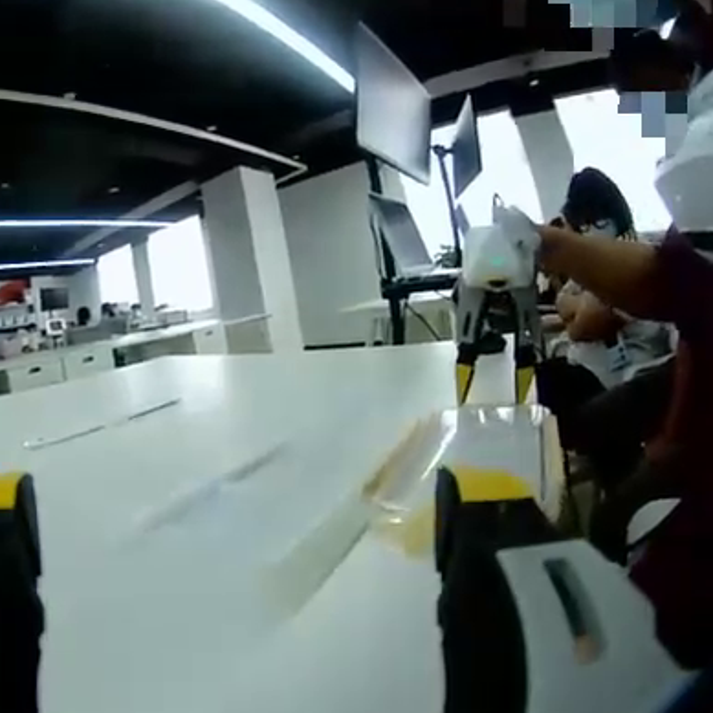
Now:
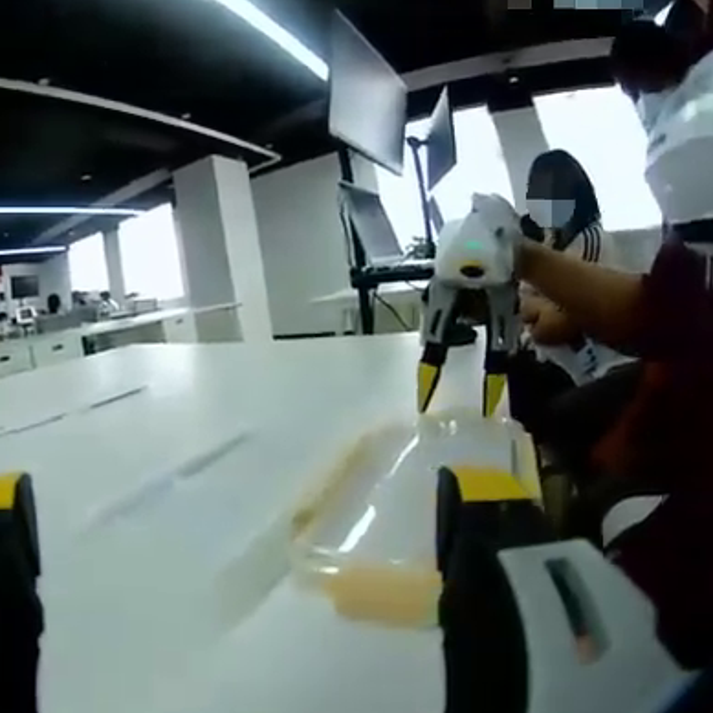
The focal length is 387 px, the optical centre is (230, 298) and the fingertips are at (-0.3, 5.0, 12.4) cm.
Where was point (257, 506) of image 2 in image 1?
[300, 512]
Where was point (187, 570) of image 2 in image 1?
[235, 574]
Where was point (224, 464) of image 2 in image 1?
[267, 472]
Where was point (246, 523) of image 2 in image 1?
[291, 528]
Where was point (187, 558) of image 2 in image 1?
[235, 562]
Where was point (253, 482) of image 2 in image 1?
[295, 489]
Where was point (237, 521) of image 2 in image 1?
[282, 526]
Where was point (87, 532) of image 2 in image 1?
[132, 539]
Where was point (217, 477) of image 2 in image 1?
[260, 484]
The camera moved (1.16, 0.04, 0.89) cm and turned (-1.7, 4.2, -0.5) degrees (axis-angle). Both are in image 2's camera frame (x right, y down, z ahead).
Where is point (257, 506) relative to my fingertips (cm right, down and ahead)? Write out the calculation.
Match in image 1: (300, 512)
Lens distortion: too large to triangulate
Depth by eye: about 25.6 cm
Right of the camera: about 2.0 cm
Down from the camera: about 15.4 cm
Offset = (right, down, depth) - fingertips = (2.0, 15.4, 25.6) - (-0.3, 5.0, 12.4) = (2.3, 10.4, 13.2) cm
Would closing now pinch that exact spot? no
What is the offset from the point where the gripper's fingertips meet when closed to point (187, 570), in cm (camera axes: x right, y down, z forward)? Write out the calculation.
Match in image 1: (235, 574)
Lens distortion: too large to triangulate
Depth by eye: about 18.8 cm
Right of the camera: about -2.5 cm
Down from the camera: about 16.3 cm
Offset = (right, down, depth) - fingertips = (-2.5, 16.3, 18.8) - (-0.3, 5.0, 12.4) = (-2.2, 11.3, 6.4) cm
Would closing now pinch that exact spot? no
